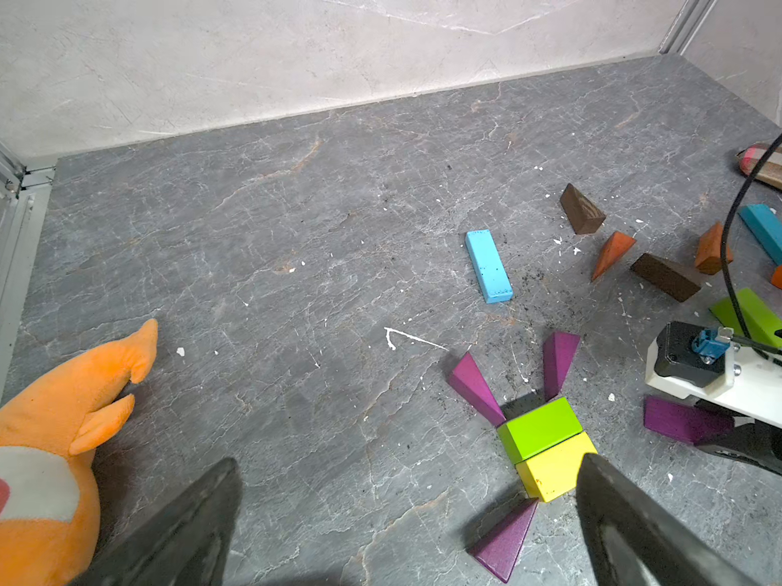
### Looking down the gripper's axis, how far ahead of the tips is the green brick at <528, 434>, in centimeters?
13.5

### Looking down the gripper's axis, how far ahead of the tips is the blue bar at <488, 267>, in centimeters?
28.6

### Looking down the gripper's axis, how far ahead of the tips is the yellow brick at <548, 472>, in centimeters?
11.3

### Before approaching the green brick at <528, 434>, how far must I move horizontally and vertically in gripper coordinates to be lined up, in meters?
0.099 right; 0.138 down

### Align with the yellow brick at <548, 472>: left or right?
right

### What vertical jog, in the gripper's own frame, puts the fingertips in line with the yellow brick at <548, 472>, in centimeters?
15.2 down

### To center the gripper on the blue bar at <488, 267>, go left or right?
right

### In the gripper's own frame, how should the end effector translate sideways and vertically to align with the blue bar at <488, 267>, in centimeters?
9.0 right; 6.3 down

